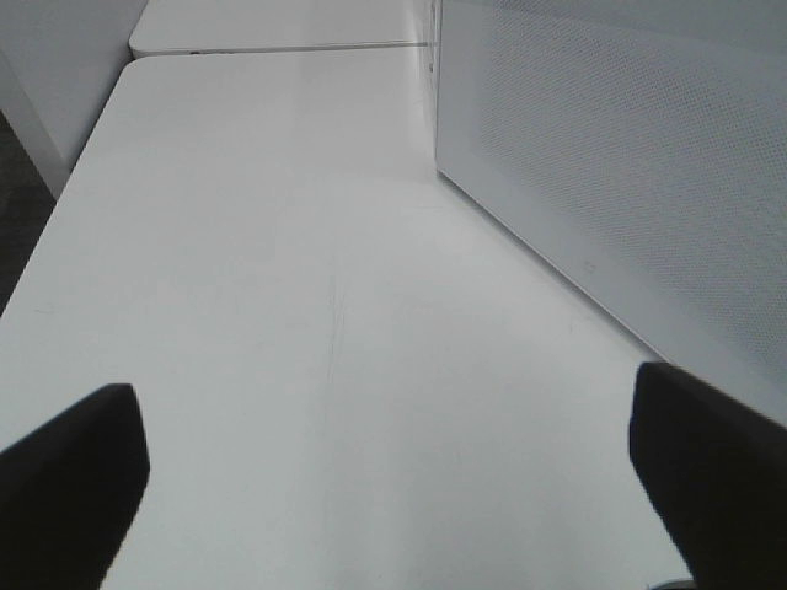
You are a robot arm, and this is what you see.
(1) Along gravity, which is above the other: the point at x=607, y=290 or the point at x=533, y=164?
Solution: The point at x=533, y=164.
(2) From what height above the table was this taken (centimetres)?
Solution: 36.8 cm.
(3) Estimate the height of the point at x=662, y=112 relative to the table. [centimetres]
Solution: 17.2 cm.
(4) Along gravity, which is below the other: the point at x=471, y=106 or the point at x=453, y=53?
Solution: The point at x=471, y=106.
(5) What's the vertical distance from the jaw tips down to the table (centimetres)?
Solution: 25.6 cm.
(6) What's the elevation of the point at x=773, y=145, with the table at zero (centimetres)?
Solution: 18.6 cm.
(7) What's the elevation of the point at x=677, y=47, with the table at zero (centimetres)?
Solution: 20.7 cm.
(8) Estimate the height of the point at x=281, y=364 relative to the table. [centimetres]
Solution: 0.0 cm.
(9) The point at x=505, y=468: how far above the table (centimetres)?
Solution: 0.0 cm.
